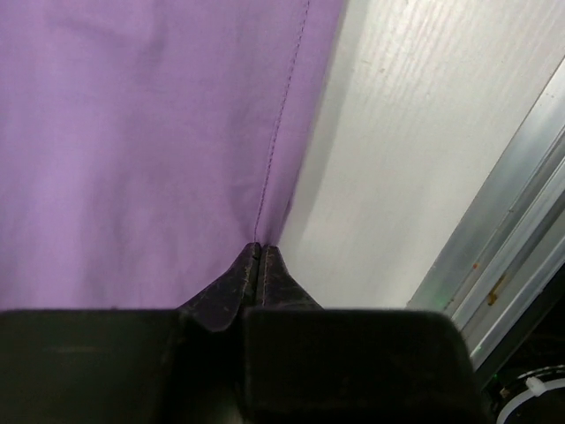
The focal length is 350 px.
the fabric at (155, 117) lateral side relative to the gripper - Left
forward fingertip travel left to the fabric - 5 centimetres
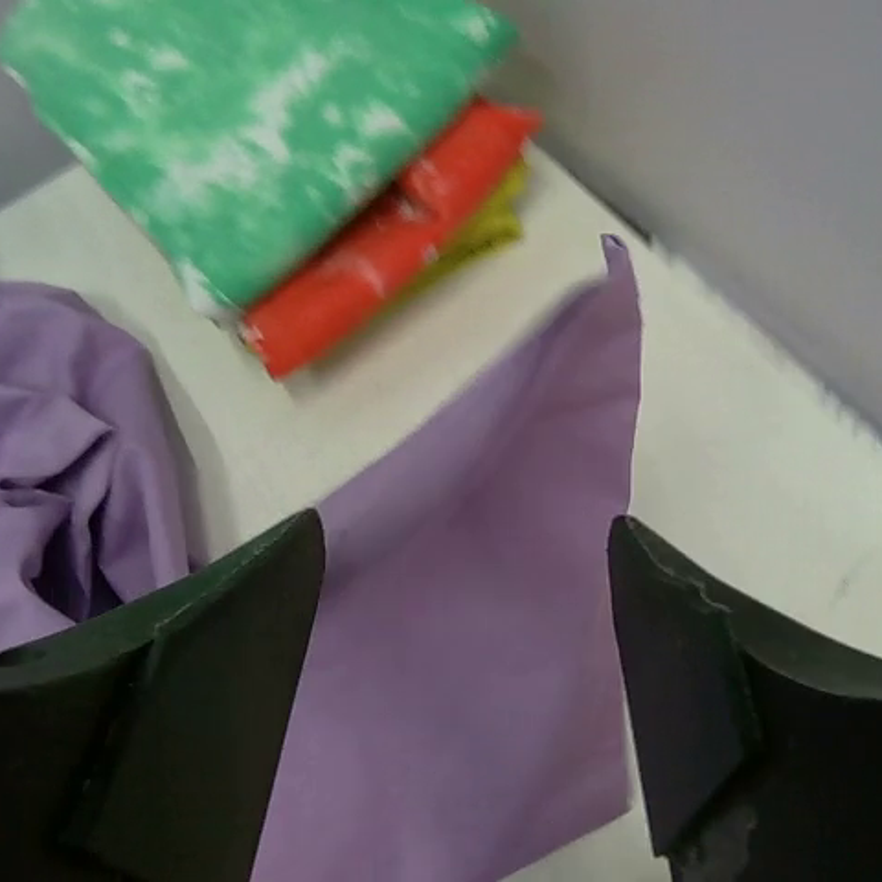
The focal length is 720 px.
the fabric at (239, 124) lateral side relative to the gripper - Left
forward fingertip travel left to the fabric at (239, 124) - 37 centimetres
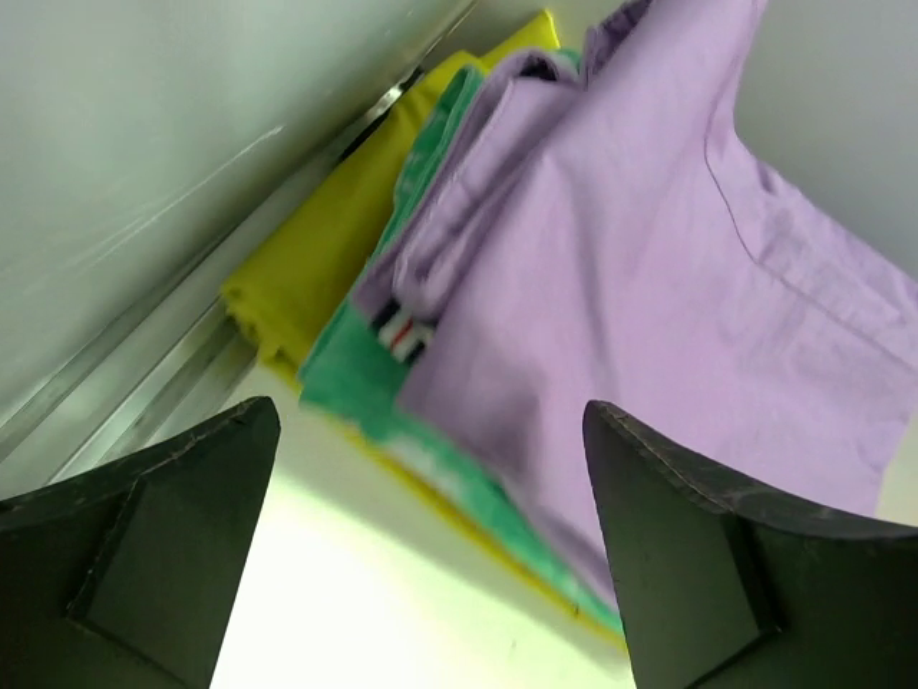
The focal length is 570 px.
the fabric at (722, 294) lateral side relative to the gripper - Right
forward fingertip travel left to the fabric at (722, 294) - 12 centimetres
